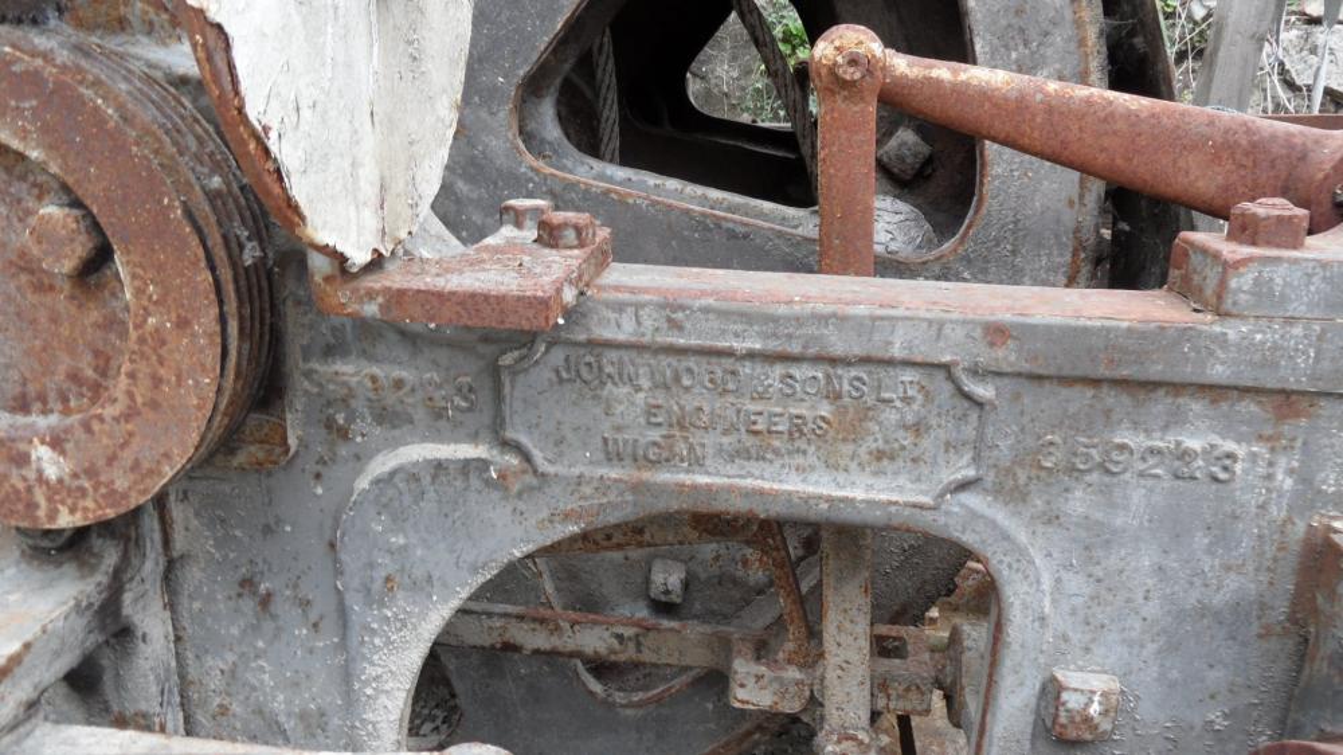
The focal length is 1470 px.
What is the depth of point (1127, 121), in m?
0.967
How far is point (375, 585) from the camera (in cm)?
98.5
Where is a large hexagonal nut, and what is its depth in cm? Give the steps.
Position in the image: (1080, 705)
Edges: (1040, 704), (1118, 707)
Size in the image = sqrt((1118 - 1040)^2 + (707 - 704)^2) = 78 px
Real size ≈ 5.0 cm
Depth = focal length * real size / size in the image = 1470 * 5.0 / 78 = 94.2 cm
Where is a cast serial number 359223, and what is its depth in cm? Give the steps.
Position in the image: (1140, 457)
Edges: (1038, 452), (1240, 462)
Size in the image = sqrt((1240 - 1038)^2 + (462 - 452)^2) = 202 px
Real size ≈ 12.3 cm
Depth = focal length * real size / size in the image = 1470 * 12.3 / 202 = 89.5 cm
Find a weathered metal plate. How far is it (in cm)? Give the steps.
Position in the image: (746, 421)
Edges: (504, 401), (979, 437)
Size in the image = sqrt((979 - 504)^2 + (437 - 401)^2) = 476 px
Real size ≈ 29.8 cm
Depth = focal length * real size / size in the image = 1470 * 29.8 / 476 = 92.0 cm
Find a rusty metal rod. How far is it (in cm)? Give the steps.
Position in the image: (846, 147)
Edges: (846, 26), (846, 273)
Size in the image = 273 - 26 = 247 px
Real size ≈ 16.7 cm
Depth = focal length * real size / size in the image = 1470 * 16.7 / 247 = 99.4 cm
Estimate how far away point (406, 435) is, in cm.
95.9
